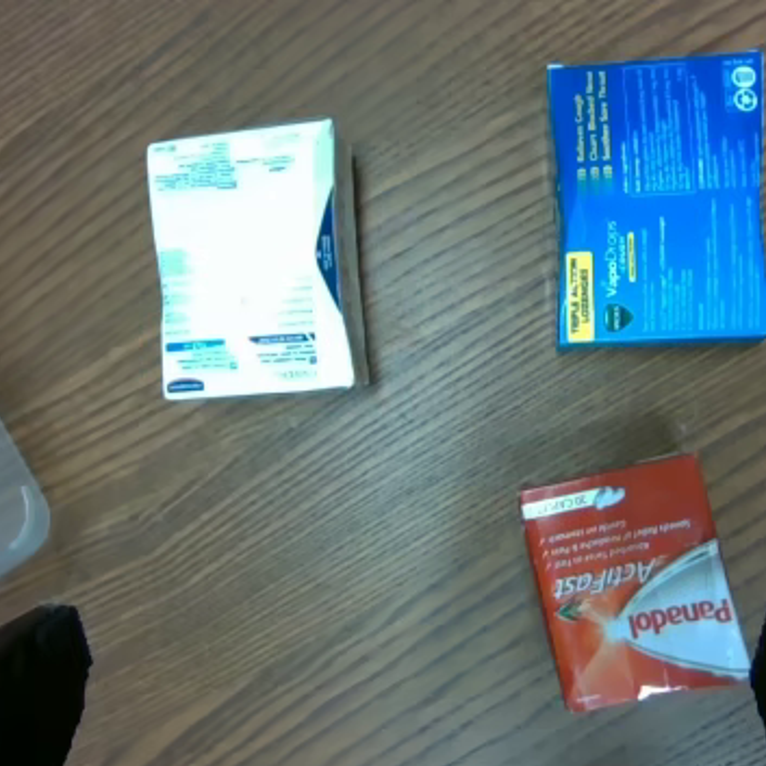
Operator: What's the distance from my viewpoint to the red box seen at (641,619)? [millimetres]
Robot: 268
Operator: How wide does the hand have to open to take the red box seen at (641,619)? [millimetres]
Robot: 68
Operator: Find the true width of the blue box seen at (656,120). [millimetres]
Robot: 75
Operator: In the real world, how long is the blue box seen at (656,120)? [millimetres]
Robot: 111
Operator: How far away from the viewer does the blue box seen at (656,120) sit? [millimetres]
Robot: 273
